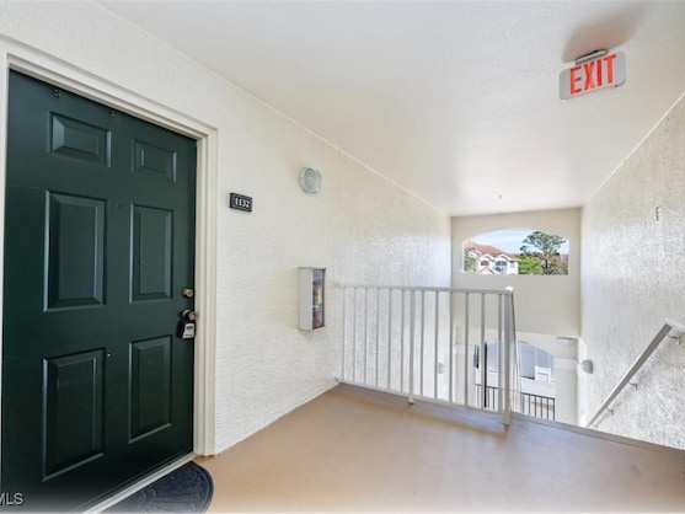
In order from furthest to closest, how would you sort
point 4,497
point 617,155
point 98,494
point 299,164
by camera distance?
point 617,155 > point 299,164 > point 98,494 > point 4,497

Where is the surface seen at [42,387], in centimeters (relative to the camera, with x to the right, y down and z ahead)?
(-117, 51, 125)

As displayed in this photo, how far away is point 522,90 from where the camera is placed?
195 centimetres

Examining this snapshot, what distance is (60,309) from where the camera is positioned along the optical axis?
1.29 m

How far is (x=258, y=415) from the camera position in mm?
2116

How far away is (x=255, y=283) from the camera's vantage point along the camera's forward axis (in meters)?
2.08

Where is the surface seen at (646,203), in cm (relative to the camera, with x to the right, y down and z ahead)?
(238, -42, 265)

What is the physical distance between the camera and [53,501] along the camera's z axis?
4.19 ft

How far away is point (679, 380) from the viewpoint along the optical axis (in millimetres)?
2036

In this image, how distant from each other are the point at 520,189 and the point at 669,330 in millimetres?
2694

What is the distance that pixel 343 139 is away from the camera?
2.76 m

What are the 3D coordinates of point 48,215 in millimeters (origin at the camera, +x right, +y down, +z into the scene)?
(-1152, -162, 1260)

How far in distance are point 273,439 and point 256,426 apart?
6.2 inches

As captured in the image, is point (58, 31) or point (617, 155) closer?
point (58, 31)

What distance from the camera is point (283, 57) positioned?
1674 mm

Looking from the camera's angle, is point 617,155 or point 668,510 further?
point 617,155

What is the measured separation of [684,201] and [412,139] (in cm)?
174

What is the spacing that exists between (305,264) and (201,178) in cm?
100

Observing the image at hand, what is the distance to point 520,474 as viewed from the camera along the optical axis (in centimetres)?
172

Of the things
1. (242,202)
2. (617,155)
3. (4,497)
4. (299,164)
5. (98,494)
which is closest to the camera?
(4,497)

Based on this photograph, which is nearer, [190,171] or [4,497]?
[4,497]

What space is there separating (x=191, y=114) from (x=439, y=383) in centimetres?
611

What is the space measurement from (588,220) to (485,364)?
354 cm
